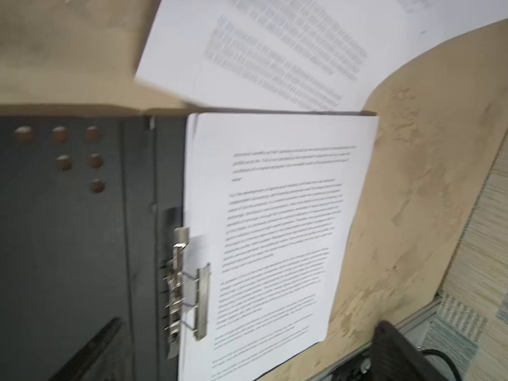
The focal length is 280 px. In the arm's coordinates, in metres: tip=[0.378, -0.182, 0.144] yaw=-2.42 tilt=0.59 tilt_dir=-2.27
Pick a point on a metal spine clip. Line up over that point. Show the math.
Metal spine clip: at (173, 276)
Going straight down, the gripper lands at: (155, 197)
Gap right in the picture ≈ 0.006 m
Gap up in the picture ≈ -0.068 m
Picture right, in the arm's axes = (cos(yaw), sin(yaw)) = (cos(-2.42), sin(-2.42)) = (-0.751, -0.661)
Picture up, in the arm's axes = (-sin(yaw), cos(yaw)) = (0.661, -0.751)
Move = gap right · picture right + gap up · picture up = 0.006 · (-0.751, -0.661) + (-0.068) · (0.661, -0.751) = (-0.049, 0.047) m
Target = tip + move = (0.378, -0.182) + (-0.049, 0.047) = (0.329, -0.135) m
Distance to move = √((-0.049)² + 0.047²) = 0.068 m
Lined up already (within 0.02 m)? 0.068 ≥ 0.02, so no
